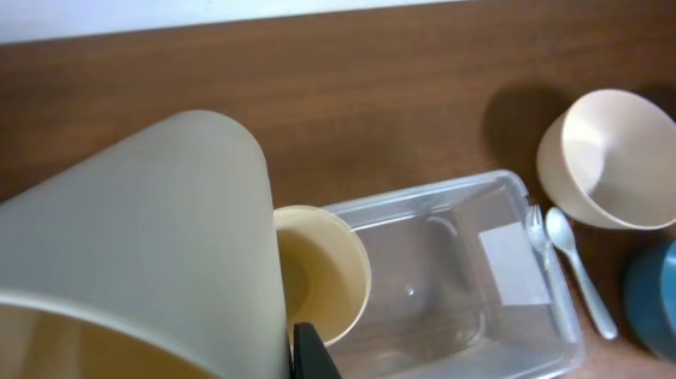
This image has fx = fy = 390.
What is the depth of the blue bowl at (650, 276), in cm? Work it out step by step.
True size: about 11.4 cm
Edges: (649, 249), (649, 349)
Size in the image = 349 - 249 = 100 px
Depth = focal length * true size / size in the image = 390 * 11.4 / 100 = 44.5 cm
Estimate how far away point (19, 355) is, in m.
0.105
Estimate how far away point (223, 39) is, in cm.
48.2
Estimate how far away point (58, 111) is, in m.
0.429
